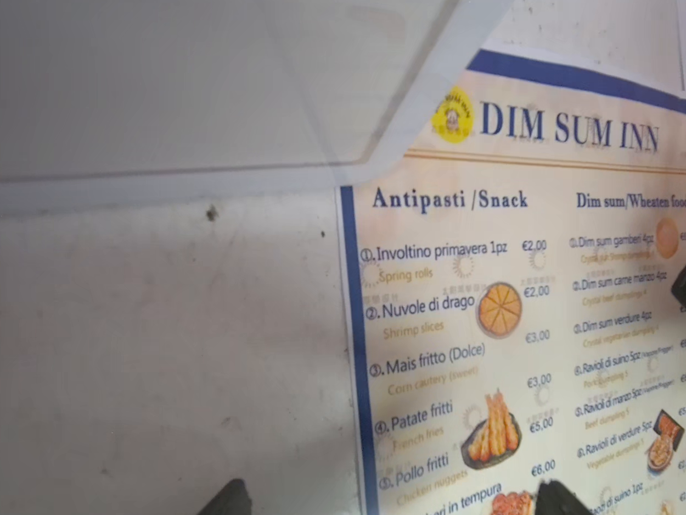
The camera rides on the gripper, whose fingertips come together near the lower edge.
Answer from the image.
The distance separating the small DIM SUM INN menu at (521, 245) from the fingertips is 3.9 inches.
